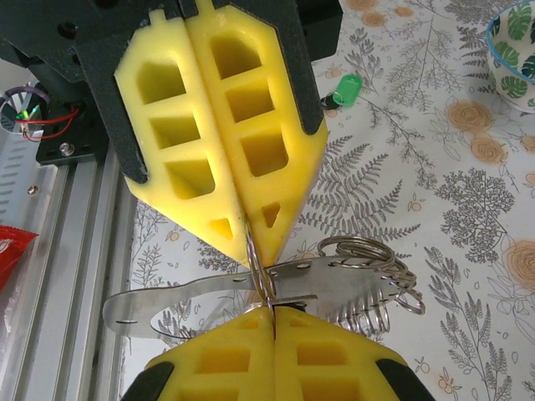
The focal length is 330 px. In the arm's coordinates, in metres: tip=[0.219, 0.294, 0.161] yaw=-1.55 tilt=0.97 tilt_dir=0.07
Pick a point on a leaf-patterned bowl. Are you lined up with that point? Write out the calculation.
Leaf-patterned bowl: pixel (512, 29)
Going straight down, the gripper lands at: (288, 362)
Gap right in the image ≈ 0.226 m
Gap up in the image ≈ 0.273 m
Image right, in the arm's axes = (cos(yaw), sin(yaw)) = (cos(-1.55), sin(-1.55)) = (0.021, -1.000)
Image up, in the arm's axes = (-sin(yaw), cos(yaw)) = (1.000, 0.021)
Move = gap right * image right + gap up * image up = 0.226 * (0.021, -1.000) + 0.273 * (1.000, 0.021) = (0.278, -0.220) m
Goal = tip + move = (0.219, 0.294) + (0.278, -0.220) = (0.497, 0.074) m
Length of the move = sqrt(0.278^2 + (-0.220)^2) = 0.355 m
Lined up (within 0.02 m)? 0.355 >= 0.02, so no
